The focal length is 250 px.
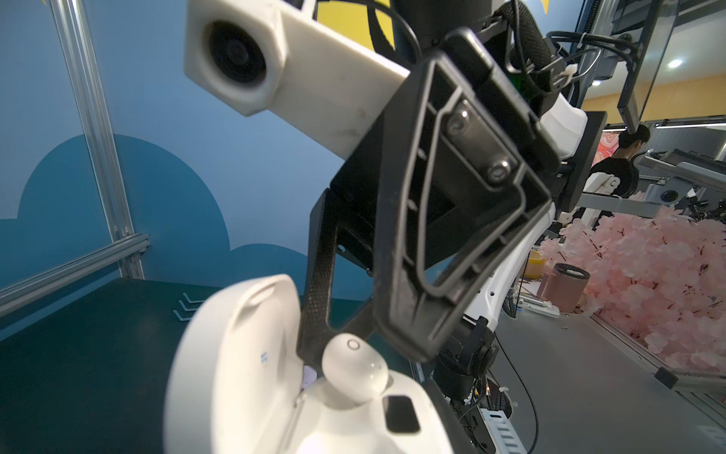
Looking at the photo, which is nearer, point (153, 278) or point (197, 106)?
point (197, 106)

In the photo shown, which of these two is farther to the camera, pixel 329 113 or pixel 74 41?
pixel 74 41

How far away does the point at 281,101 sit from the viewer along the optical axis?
0.105m

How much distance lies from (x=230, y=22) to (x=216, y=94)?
0.024m

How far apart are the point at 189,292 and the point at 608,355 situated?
995 mm

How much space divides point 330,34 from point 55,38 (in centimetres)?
74.1

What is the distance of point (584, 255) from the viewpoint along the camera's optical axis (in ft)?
2.631

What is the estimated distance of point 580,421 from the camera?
421mm

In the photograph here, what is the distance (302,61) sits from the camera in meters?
0.094

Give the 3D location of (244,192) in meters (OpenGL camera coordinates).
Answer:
(-0.274, 0.137, -0.619)

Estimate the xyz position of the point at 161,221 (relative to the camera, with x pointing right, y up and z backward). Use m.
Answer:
(-0.491, 0.075, -0.638)

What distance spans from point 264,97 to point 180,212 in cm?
66.6

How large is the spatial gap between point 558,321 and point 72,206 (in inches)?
46.37

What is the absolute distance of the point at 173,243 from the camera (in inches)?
25.97

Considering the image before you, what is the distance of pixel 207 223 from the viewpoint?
0.644 meters

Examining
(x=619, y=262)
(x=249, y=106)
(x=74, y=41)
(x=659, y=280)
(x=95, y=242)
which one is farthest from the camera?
(x=619, y=262)

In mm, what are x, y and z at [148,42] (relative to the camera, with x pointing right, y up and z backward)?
(-412, 390, -506)

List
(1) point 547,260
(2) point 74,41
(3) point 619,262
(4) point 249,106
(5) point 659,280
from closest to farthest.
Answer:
(4) point 249,106
(2) point 74,41
(5) point 659,280
(3) point 619,262
(1) point 547,260

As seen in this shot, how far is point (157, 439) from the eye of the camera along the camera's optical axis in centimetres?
32.6

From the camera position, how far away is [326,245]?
0.122 meters

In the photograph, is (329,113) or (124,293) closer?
(329,113)

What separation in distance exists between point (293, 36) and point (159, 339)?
1.848 feet

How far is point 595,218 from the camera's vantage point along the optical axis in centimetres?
84.7
